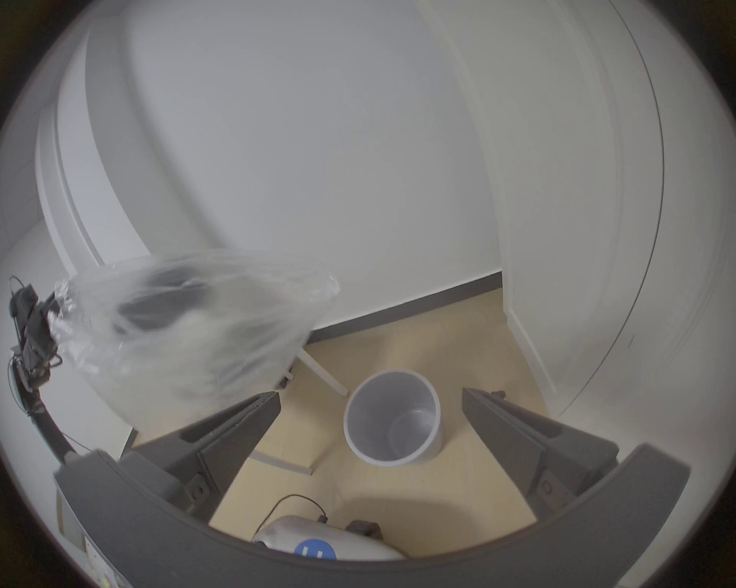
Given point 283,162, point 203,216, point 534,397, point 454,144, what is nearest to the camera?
point 534,397

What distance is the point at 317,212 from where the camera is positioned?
0.663 metres

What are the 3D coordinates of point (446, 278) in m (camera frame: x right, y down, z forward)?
(0.330, -0.068, 0.792)

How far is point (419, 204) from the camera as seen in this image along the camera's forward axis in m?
0.622

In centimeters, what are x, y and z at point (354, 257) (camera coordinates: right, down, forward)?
(-5.1, -14.6, 76.5)

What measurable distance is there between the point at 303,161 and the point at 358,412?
30.18 inches

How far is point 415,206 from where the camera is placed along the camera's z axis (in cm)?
62.8

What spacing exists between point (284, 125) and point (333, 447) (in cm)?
109.5

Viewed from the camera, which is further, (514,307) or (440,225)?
(440,225)

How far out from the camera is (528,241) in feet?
1.041

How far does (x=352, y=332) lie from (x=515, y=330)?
740mm

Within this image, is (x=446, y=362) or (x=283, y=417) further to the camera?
(x=283, y=417)

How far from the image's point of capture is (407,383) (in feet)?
1.568

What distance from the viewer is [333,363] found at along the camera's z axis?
0.922m

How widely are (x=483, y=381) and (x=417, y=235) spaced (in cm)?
54.9

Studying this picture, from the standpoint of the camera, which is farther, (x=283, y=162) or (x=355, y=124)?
(x=283, y=162)

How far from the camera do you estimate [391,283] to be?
830 mm

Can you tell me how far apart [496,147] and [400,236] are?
445 millimetres

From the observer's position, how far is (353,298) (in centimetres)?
89.0

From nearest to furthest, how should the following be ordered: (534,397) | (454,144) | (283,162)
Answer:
(534,397), (454,144), (283,162)

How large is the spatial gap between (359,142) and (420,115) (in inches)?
8.01

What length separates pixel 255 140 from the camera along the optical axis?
506mm

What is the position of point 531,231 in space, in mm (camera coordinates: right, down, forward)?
(305, -118, 293)
